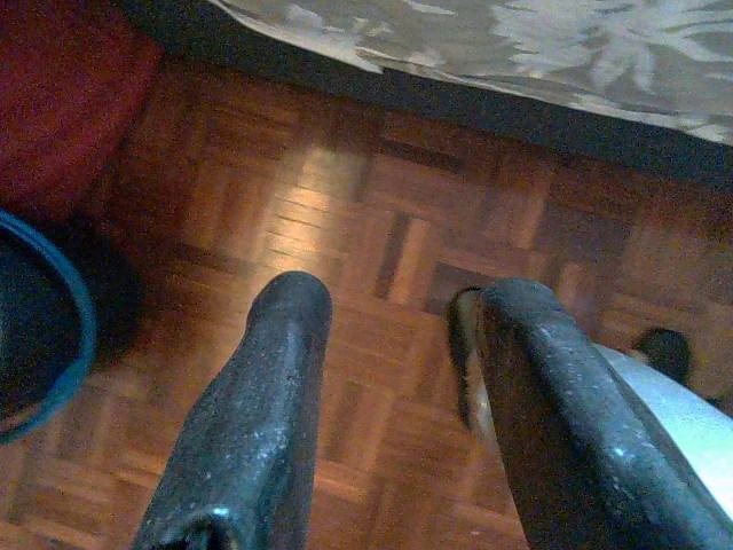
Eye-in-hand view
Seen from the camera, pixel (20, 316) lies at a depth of 42 cm.
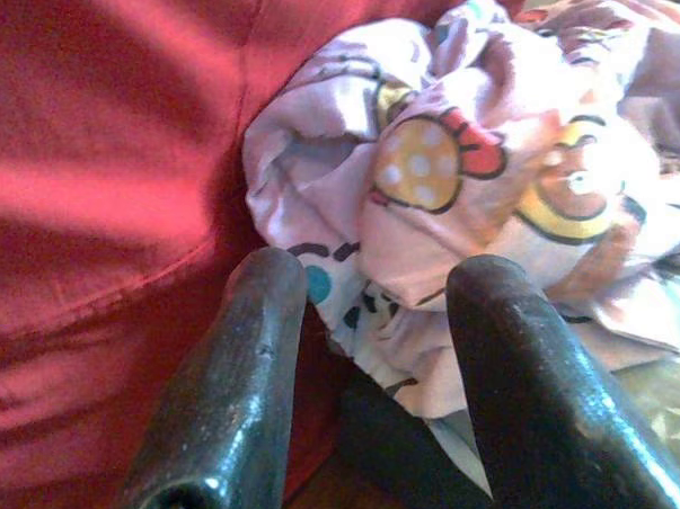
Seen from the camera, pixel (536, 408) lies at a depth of 6 cm.
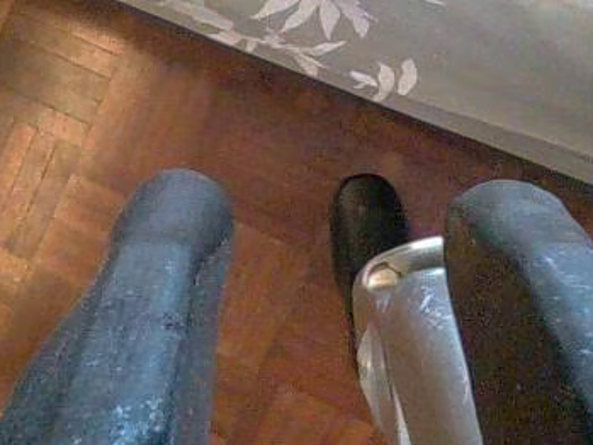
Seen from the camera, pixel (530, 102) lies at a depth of 33 cm.
